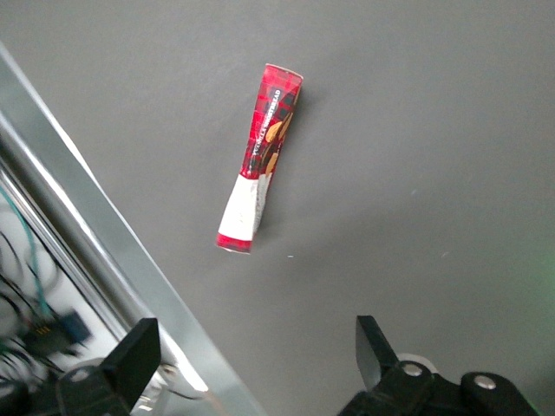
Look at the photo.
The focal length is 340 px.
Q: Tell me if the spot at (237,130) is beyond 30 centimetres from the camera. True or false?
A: True.
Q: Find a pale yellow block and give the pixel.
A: I can't spot any pale yellow block.
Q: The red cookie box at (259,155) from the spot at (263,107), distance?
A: Close to 4.9 centimetres.
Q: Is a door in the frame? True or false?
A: False.
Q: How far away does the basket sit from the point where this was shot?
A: This photo doesn't show any basket.
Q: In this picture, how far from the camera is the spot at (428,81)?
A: Approximately 44.9 centimetres.
